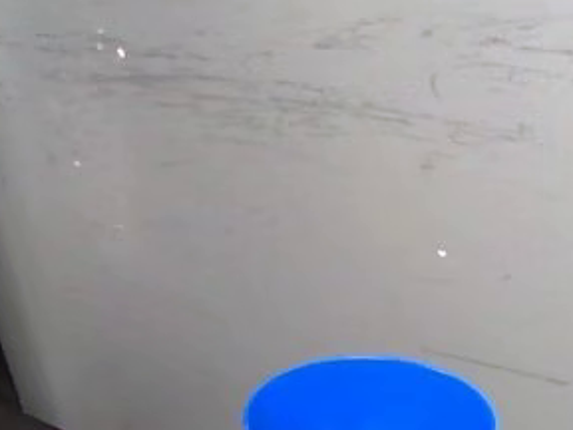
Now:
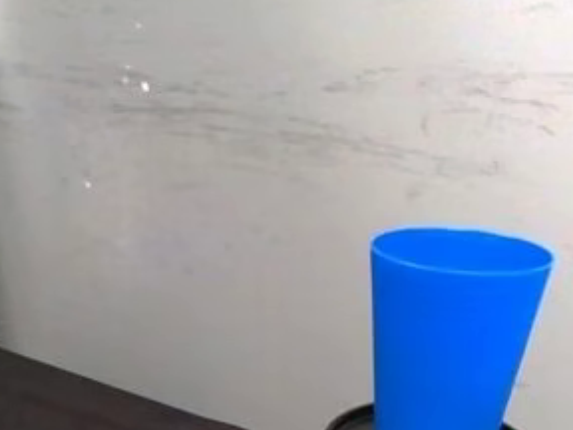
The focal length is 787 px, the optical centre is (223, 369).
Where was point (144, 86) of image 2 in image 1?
[120, 52]
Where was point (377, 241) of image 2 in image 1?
[251, 413]
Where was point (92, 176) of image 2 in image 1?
[79, 154]
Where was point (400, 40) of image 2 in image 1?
out of view
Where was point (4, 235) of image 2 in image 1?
[3, 219]
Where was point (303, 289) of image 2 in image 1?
[312, 274]
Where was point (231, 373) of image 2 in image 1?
[246, 362]
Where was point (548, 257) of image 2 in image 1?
out of view
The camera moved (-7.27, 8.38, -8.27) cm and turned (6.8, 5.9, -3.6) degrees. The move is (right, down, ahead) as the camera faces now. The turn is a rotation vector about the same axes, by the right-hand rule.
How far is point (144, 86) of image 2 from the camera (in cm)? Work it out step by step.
Same point in image 1: (120, 52)
Lens distortion: small
Without the rotation = (120, 52) rotated by (-6.8, -5.9, 3.6) degrees = (59, 144)
Disparity in x = 59 − 144 = -85 px
Pixels from centre = 59 − 223 = -164 px
Depth = (focal length × move right − pixels from centre × move ahead) / disparity = (787 × (-7.27) − (-164) × (-8.27)) / (-85) = (-5721.49 − 1356.28) / (-85) = -7077.77 / (-85) = 83.3 cm
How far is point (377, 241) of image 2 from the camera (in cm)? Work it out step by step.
Same point in image 1: (251, 413)
Lens distortion: small
Without the rotation = (251, 413) rotated by (-6.8, -5.9, 3.6) degrees = (164, 507)
Disparity in y = 507 − 241 = 266 px
Pixels from centre = 507 − 369 = 138 px
Depth = (focal length × move down − pixels from centre × move ahead) / disparity = (787 × 8.38 − 138 × (-8.27)) / 266 = (6595.06 − (-1141.26)) / 266 = 7736.32 / 266 = 29.1 cm
